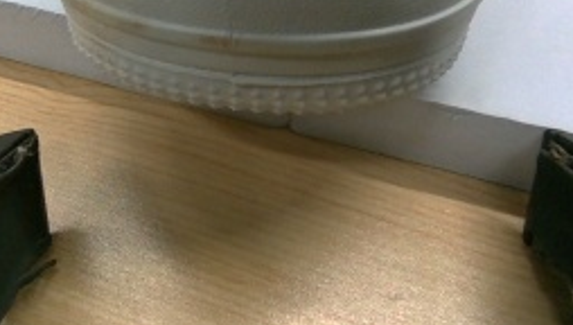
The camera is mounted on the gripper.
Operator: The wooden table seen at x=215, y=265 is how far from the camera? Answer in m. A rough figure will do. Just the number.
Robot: 0.10
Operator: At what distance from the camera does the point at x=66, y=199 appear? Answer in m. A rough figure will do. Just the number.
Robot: 0.10
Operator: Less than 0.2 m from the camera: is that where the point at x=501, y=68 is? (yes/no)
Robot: yes
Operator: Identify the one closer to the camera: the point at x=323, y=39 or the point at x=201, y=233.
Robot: point at x=323, y=39
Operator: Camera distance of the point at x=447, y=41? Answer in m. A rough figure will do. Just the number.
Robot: 0.08
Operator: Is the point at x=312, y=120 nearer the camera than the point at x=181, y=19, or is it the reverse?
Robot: point at x=181, y=19
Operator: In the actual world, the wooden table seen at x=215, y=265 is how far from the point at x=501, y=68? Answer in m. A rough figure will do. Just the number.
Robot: 0.07
